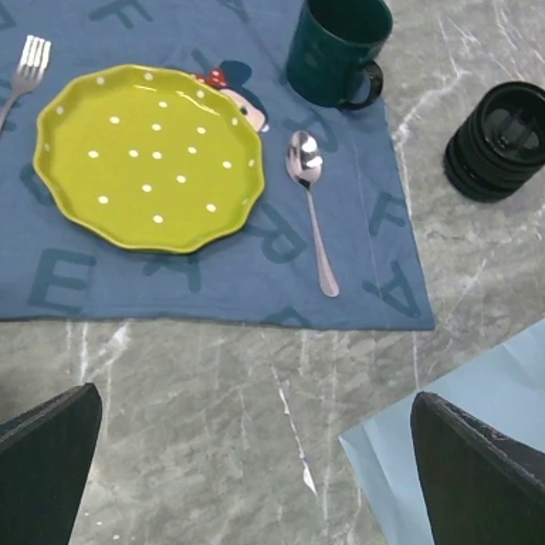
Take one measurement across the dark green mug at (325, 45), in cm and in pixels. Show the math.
True size ≈ 8.4 cm
Opposite edges: (292, 40), (376, 54)
Size in pixels = √((376 − 292)² + (54 − 40)²) = 85 px
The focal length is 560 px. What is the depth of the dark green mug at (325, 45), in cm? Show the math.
Distance from the camera = focal length × true size ÷ size in pixels = 560 × 8.4 ÷ 85 = 55.3 cm
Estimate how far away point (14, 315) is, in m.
0.417
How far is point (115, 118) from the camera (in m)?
0.497
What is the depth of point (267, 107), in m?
0.554
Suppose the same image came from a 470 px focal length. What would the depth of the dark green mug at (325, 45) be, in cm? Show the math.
Distance from the camera = focal length × true size ÷ size in pixels = 470 × 8.4 ÷ 85 = 46.4 cm
